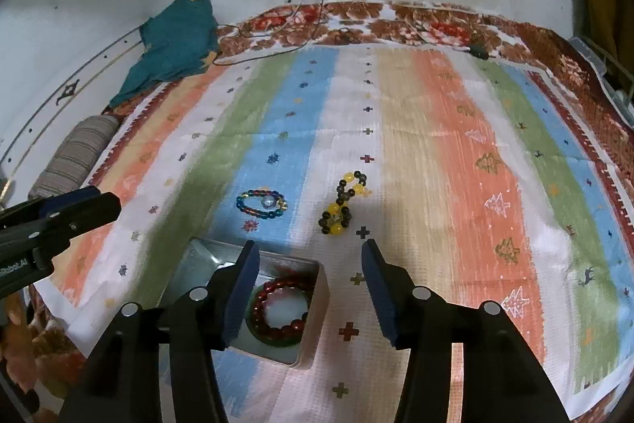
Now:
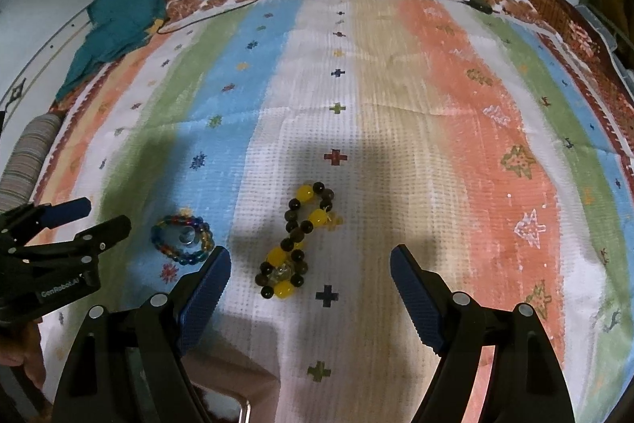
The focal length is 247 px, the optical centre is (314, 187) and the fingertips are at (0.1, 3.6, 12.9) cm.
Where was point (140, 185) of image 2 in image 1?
[222, 172]
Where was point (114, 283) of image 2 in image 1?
[197, 235]
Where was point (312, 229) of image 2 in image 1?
[354, 194]
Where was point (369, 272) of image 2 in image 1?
[389, 220]
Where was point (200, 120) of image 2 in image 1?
[270, 134]
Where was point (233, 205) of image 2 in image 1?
[301, 184]
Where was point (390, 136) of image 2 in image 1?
[400, 148]
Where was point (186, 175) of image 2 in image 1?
[263, 167]
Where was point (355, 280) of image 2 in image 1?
[380, 224]
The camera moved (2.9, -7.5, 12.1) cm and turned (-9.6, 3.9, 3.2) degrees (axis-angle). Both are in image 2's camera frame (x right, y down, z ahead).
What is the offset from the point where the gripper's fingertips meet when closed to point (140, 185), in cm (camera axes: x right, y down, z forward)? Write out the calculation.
Match in image 1: (222, 172)
Lens distortion: too large to triangulate
Depth by eye ≈ 23.6 cm
Right of the camera ≈ -20.4 cm
Down from the camera ≈ -0.3 cm
Offset = (right, down, depth) − fingertips = (-20.4, -0.3, 23.6) − (0.1, 3.6, 12.9) = (-20.5, -3.9, 10.7) cm
Between the fingers? no
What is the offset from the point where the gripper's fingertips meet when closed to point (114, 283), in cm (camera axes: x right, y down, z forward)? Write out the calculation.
Match in image 1: (197, 235)
Lens distortion: too large to triangulate
Depth by eye ≈ 17.6 cm
Right of the camera ≈ -20.7 cm
Down from the camera ≈ 9.9 cm
Offset = (right, down, depth) − fingertips = (-20.7, 9.9, 17.6) − (0.1, 3.6, 12.9) = (-20.8, 6.3, 4.7) cm
Between the fingers? no
